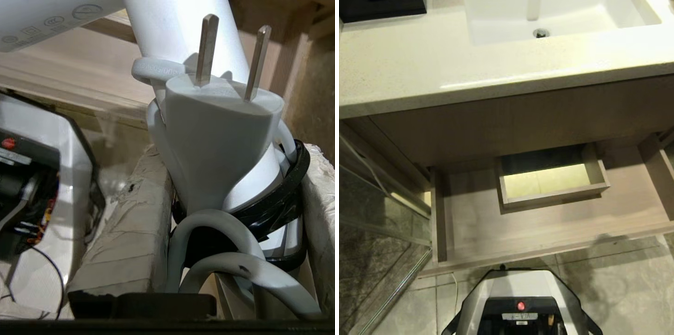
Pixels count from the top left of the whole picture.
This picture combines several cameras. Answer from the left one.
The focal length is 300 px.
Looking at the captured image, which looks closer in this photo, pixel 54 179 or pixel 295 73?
pixel 295 73

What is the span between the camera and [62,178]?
887 mm

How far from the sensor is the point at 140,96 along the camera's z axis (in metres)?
0.85

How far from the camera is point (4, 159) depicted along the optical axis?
0.88 meters

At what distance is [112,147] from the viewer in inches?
44.23

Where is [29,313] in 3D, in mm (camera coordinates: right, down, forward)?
(-415, 444, 968)

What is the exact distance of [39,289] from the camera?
0.95 m

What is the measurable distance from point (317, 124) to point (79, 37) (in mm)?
672

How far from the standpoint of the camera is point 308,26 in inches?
28.57

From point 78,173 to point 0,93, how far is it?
10.84 inches

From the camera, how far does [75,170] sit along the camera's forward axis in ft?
2.92

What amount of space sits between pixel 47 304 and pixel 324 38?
1.15 meters

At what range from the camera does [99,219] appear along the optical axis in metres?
0.96

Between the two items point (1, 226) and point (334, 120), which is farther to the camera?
point (1, 226)

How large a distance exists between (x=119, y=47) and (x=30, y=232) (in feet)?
1.98

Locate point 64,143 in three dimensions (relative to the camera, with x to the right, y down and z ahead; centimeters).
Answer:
(-27.9, -6.5, 86.9)

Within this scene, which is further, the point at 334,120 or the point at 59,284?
the point at 59,284
